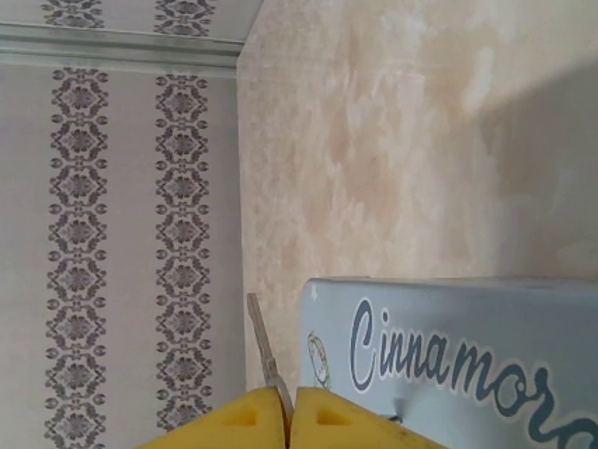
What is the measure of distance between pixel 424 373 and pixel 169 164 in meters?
0.667

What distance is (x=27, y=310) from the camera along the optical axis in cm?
67.2

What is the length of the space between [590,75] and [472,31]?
6.7cm

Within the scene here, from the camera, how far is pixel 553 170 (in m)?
0.179

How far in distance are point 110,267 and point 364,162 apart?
48.2 centimetres

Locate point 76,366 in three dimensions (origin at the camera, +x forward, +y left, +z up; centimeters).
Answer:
(68.1, 27.6, -17.7)

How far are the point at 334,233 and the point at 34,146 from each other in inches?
19.55

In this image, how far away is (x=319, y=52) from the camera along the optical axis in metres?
0.399

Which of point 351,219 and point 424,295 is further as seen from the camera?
point 351,219

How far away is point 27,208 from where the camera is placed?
0.686 metres

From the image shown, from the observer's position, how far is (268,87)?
1.818 ft

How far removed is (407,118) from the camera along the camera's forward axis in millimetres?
274

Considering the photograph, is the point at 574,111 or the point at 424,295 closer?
the point at 424,295

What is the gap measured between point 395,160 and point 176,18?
50.3cm

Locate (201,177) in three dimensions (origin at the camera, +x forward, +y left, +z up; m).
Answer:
(0.753, 0.134, 0.065)

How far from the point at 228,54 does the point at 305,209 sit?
408 millimetres

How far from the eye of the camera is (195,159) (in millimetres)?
754

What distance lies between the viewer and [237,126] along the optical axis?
777 millimetres

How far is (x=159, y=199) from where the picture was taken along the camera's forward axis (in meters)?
0.734

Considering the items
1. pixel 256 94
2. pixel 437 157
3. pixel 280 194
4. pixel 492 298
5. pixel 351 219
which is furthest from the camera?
pixel 256 94

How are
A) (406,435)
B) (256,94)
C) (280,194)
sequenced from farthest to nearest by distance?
(256,94)
(280,194)
(406,435)

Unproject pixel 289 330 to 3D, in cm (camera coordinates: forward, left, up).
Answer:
(48.6, 0.8, -9.2)

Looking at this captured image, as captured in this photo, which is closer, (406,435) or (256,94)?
(406,435)
